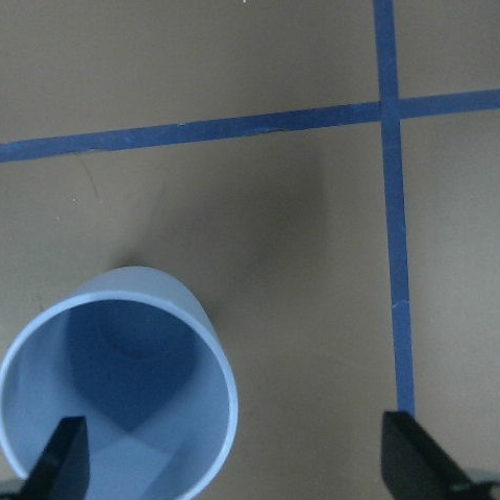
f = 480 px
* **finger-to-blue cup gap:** 9.3 cm
